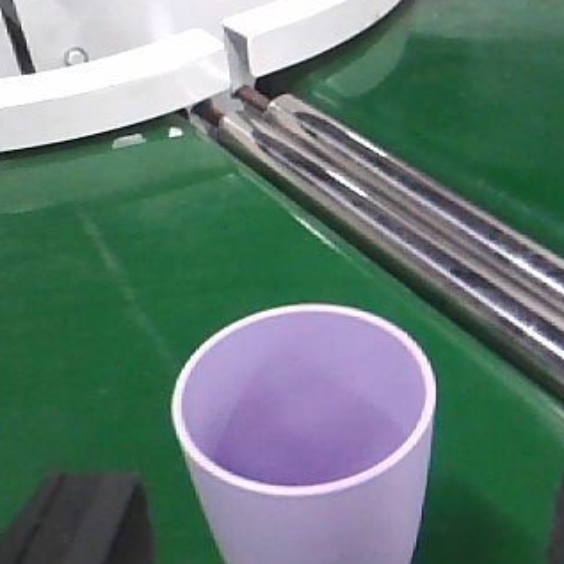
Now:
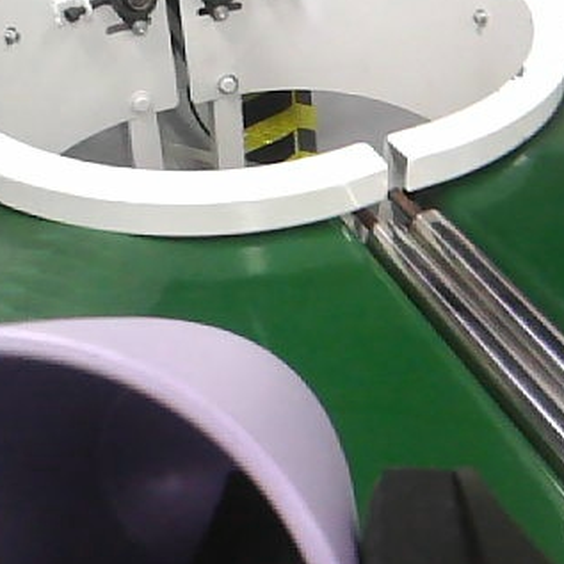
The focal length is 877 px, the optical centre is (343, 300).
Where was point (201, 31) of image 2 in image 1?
[35, 1]
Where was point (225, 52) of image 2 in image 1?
[66, 23]
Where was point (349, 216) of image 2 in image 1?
[190, 111]
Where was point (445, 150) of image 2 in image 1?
[288, 24]
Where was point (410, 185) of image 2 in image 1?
[255, 69]
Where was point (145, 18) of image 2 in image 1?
out of view
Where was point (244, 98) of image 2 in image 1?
hidden
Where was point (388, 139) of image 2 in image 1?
[223, 23]
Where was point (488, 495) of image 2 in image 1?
on the gripper
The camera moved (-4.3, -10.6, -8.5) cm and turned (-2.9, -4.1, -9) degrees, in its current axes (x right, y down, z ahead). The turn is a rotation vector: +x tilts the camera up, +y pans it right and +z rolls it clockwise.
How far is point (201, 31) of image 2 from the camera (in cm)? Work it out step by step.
Match in image 1: (35, 1)
Lens distortion: small
Corrected for the turn = (35, 1) rotated by (2.9, 4.1, 9) degrees = (152, -83)
Parallax in y = -83 - 31 = -114 px
Pixels from centre = -83 - 300 = -383 px
Depth = (focal length * move down - pixels from centre * move ahead) / parallax = (877 * (-10.6) - (-383) * (-8.5)) / (-114) = (-9296.2 - 3255.5) / (-114) = -12551.7 / (-114) = 110.1 cm
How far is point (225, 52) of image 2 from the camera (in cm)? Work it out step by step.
Match in image 1: (66, 23)
Lens distortion: small
Corrected for the turn = (66, 23) rotated by (2.9, 4.1, 9) degrees = (179, -56)
Parallax in y = -56 - 52 = -108 px
Pixels from centre = -56 - 300 = -356 px
Depth = (focal length * move down - pixels from centre * move ahead) / parallax = (877 * (-10.6) - (-356) * (-8.5)) / (-108) = (-9296.2 - 3026) / (-108) = -12322.2 / (-108) = 114.1 cm
